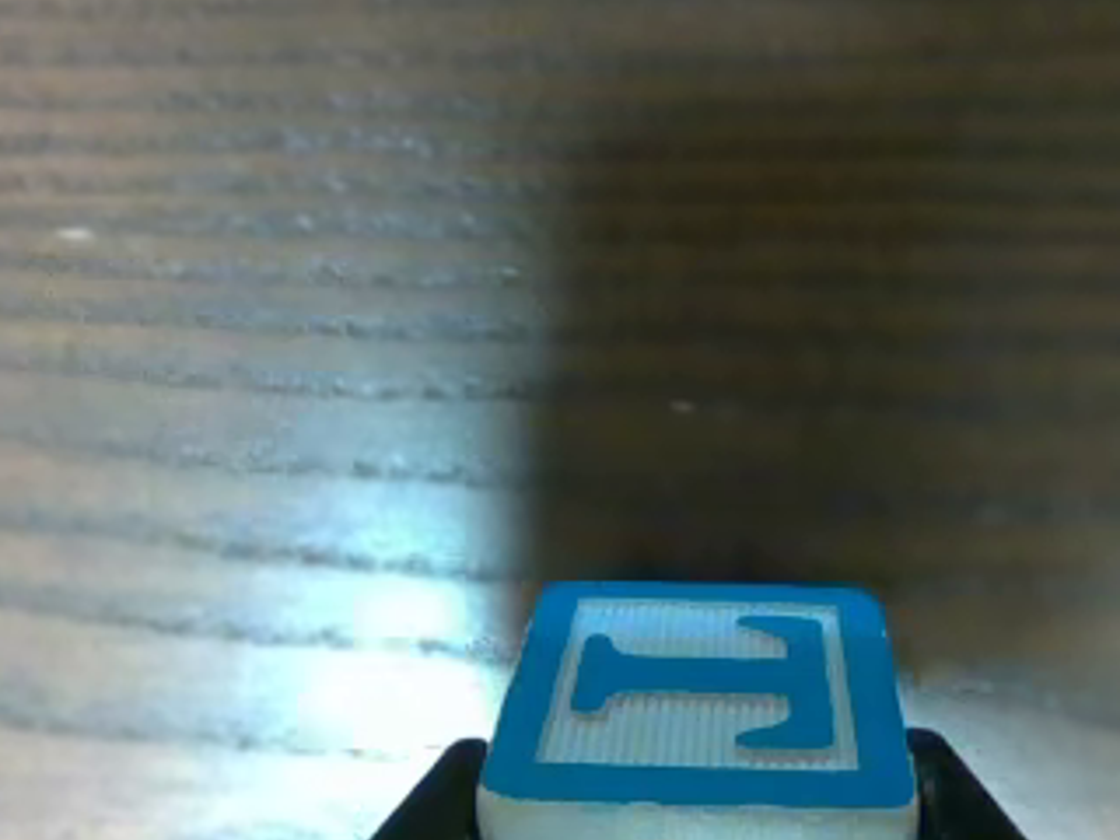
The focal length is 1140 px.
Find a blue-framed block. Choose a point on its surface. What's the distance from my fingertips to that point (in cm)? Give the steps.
Where the fingertips would meet: at (676, 839), depth ≈ 9.5 cm
Blue-framed block: at (523, 775), depth ≈ 7.7 cm
Forward = object depth - fingertip depth = 7.7 - 9.5 = -1.8 cm
Right of the fingertips ≈ -1.0 cm
Down from the fingertips ≈ -1.1 cm
Total distance = √(forward² + right² + down²) = √((-1.8)² + (-1.0)² + (-1.1)²) = 2.3 cm
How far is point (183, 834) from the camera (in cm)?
11.8
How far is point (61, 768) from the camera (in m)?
0.117
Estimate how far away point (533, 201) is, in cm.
10.3
